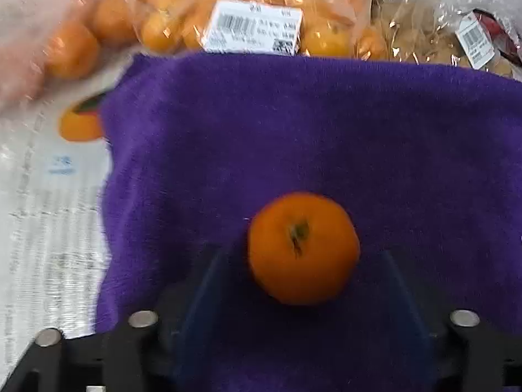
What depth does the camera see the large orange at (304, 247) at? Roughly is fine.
4 inches.
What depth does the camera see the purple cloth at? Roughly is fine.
7 inches.
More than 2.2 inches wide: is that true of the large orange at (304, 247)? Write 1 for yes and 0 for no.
0
